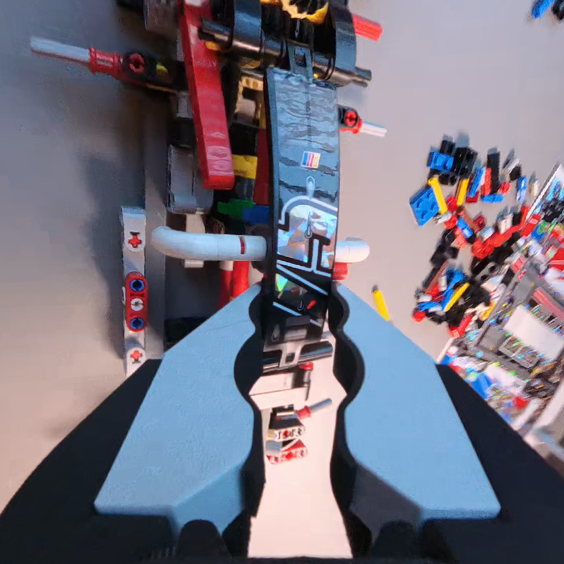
Operator: the spot at pixel (320, 29) or the spot at pixel (402, 170) nearer to camera
Robot: spot at pixel (320, 29)
Operator: the depth at the spot at pixel (529, 5)? (Unit: centimetres)
Robot: 22
Operator: Is it the spot at pixel (465, 409) or the spot at pixel (468, 212) that's farther from the camera?
Robot: spot at pixel (468, 212)
